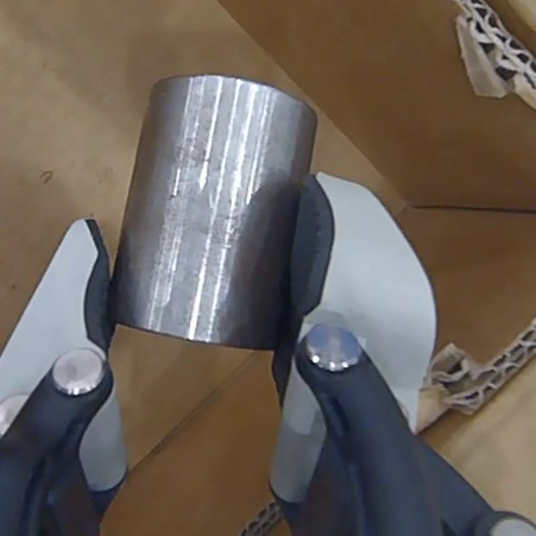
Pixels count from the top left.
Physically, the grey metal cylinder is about 4.8 cm in length.
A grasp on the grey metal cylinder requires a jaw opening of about 3.2 cm.
